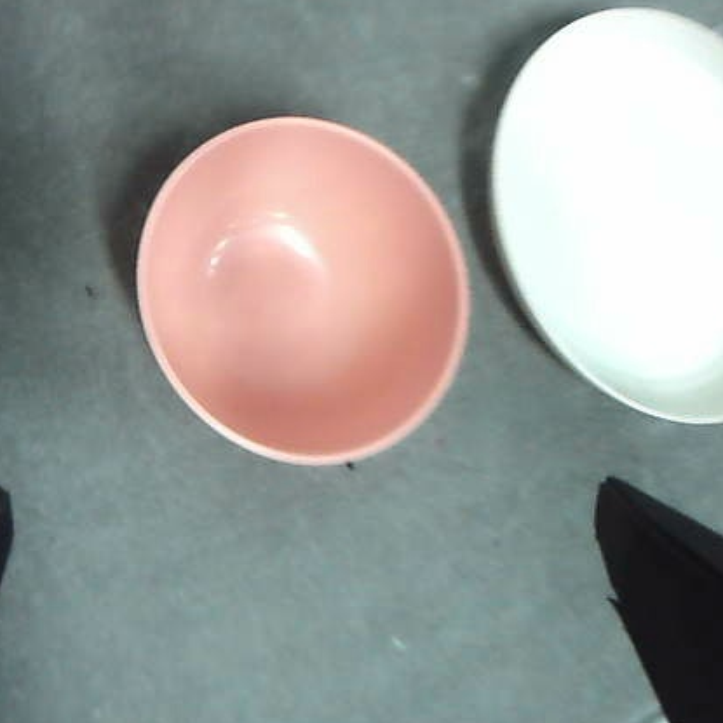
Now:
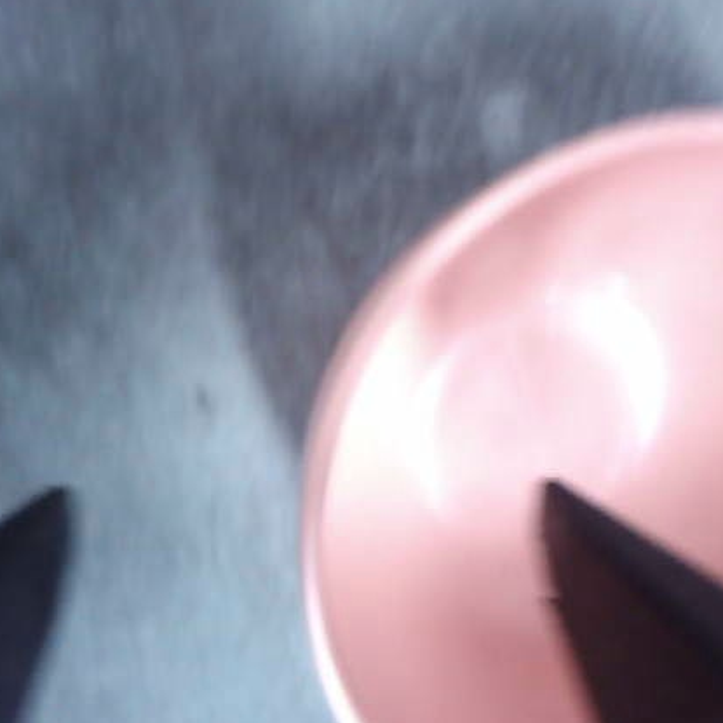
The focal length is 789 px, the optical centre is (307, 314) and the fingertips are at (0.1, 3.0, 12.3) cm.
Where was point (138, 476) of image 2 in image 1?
[52, 330]
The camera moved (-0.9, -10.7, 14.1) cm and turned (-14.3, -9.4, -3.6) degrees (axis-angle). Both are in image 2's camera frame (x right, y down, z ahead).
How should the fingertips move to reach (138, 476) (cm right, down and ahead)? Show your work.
In image 1: (52, 330)
Lens distortion: small
Corrected for the turn = (52, 330) rotated by (14.3, 9.4, 3.6) degrees = (190, 121)
Disparity in y = 121 - 476 = -355 px
Pixels from centre = 121 - 314 = -193 px
Depth = (focal length * move down - pixels from centre * move ahead) / disparity = (789 * (-10.7) - (-193) * 14.1) / (-355) = (-8442.3 - (-2721.3)) / (-355) = -5721 / (-355) = 16.1 cm
Right of the camera = (x - centre x) * depth / focal length = (138 - 307) * 16.1 / 789 = -3.4 cm
Down from the camera = (y - centre y) * depth / focal length = (476 - 314) * 16.1 / 789 = 3.3 cm
Offset = (right, down, depth) - fingertips = (-3.4, 3.3, 16.1) - (0.1, 3.0, 12.3) = (-3.5, 0.3, 3.8) cm
Between the fingers? no
